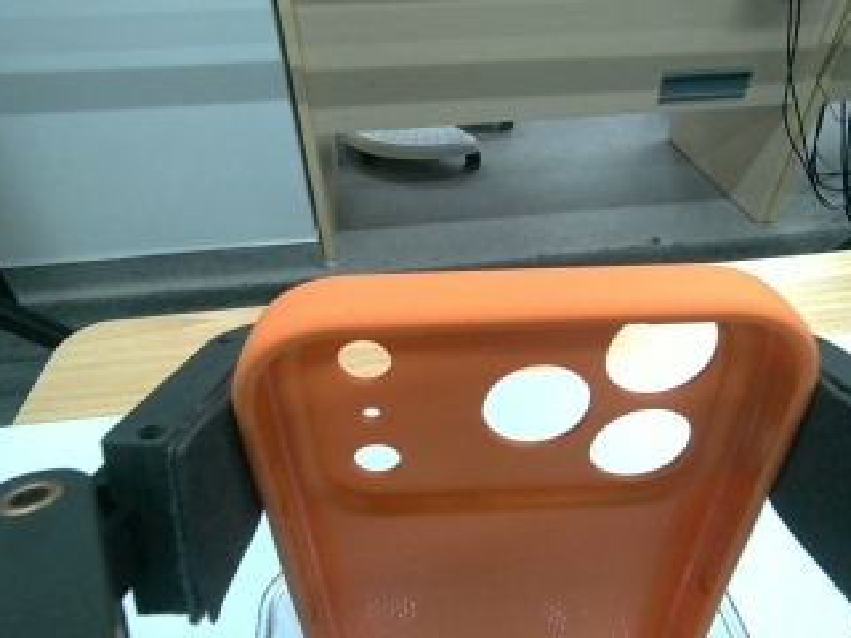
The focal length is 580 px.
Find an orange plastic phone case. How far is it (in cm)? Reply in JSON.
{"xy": [485, 532], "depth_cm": 9.6}
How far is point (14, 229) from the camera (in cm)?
127.7
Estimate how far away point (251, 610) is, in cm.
19.5
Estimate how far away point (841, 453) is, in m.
0.074
